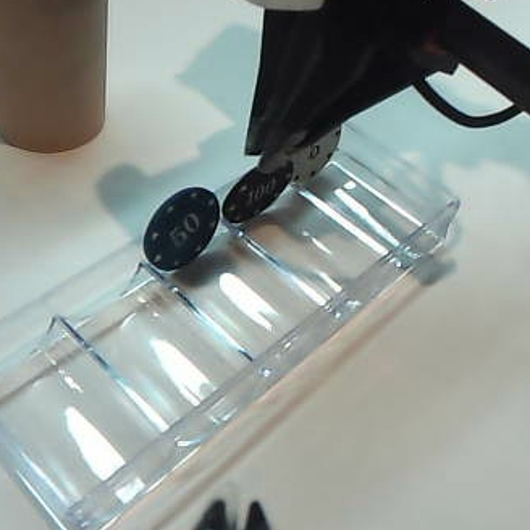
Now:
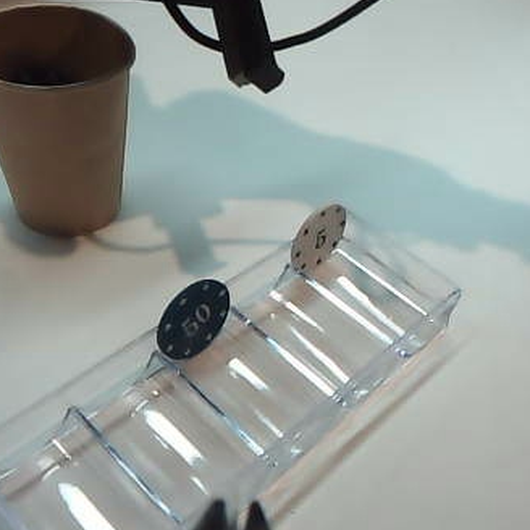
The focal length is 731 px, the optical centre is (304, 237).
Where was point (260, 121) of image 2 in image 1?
[245, 35]
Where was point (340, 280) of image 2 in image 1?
[335, 191]
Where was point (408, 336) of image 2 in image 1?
[403, 247]
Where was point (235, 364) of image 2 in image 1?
[224, 274]
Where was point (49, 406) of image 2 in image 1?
[32, 315]
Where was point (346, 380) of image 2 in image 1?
[339, 290]
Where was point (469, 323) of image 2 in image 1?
[466, 235]
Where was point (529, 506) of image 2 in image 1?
[525, 413]
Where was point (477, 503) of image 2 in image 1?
[472, 410]
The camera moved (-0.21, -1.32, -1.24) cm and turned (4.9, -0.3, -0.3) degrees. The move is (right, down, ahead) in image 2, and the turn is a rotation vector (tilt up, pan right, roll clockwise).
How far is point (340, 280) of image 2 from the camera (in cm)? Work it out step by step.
Match in image 1: (335, 191)
Lens distortion: small
Without the rotation = (335, 191) rotated by (-4.9, 0.3, 0.3) degrees = (339, 254)
Shift in y = 254 - 280 = -26 px
Pixels from centre = 254 - 237 = 17 px
Depth = (focal length × move down - pixels from centre × move ahead) / shift = (731 × (-1.32) - 17 × (-1.24)) / (-26) = (-964.92 - (-21.08)) / (-26) = -943.84 / (-26) = 36.3 cm
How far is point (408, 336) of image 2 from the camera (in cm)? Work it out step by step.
Match in image 1: (403, 247)
Lens distortion: small
Without the rotation = (403, 247) rotated by (-4.9, 0.3, 0.3) degrees = (407, 310)
Shift in y = 310 - 336 = -26 px
Pixels from centre = 310 - 237 = 73 px
Depth = (focal length × move down - pixels from centre × move ahead) / shift = (731 × (-1.32) - 73 × (-1.24)) / (-26) = (-964.92 - (-90.52)) / (-26) = -874.4 / (-26) = 33.6 cm
